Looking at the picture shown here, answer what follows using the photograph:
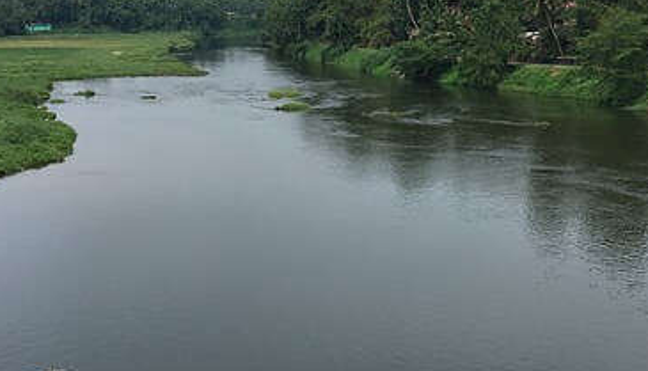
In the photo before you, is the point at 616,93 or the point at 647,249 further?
the point at 616,93

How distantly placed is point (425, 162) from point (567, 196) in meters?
10.9

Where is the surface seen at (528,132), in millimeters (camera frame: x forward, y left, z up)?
(64120, -14800, 3872)

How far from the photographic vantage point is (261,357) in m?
25.4

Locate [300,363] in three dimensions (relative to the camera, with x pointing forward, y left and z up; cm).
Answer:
(2507, 65, -500)

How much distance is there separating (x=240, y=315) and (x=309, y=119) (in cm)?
4316

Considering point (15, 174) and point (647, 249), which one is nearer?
point (647, 249)

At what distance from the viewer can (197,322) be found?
1095 inches

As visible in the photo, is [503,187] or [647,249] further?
[503,187]

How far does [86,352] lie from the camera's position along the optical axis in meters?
25.5

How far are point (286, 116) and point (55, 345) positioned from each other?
158 feet

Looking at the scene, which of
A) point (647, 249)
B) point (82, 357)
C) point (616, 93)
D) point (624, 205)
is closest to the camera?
point (82, 357)

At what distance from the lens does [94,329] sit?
27.2 metres

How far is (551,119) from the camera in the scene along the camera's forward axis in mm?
70305

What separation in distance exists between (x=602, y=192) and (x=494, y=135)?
18.6 metres

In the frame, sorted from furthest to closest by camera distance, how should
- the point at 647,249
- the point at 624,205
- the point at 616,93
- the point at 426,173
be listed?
1. the point at 616,93
2. the point at 426,173
3. the point at 624,205
4. the point at 647,249

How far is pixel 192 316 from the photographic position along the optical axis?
2823cm

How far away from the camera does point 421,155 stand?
180 feet

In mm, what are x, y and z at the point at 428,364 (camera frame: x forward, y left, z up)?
(24928, -2936, -5017)

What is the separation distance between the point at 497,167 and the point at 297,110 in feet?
91.9

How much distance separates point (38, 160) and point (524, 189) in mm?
27838

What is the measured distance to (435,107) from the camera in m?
79.4

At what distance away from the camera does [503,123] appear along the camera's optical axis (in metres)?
68.6
